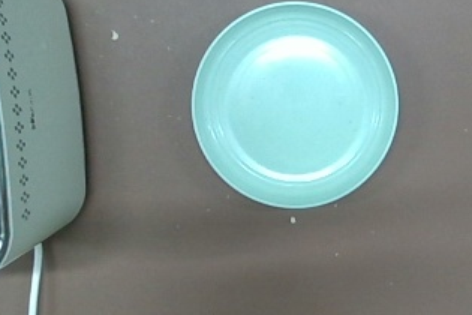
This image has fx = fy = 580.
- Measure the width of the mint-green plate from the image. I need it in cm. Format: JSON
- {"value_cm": 19.8}
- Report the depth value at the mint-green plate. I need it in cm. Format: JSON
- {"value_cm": 57.5}
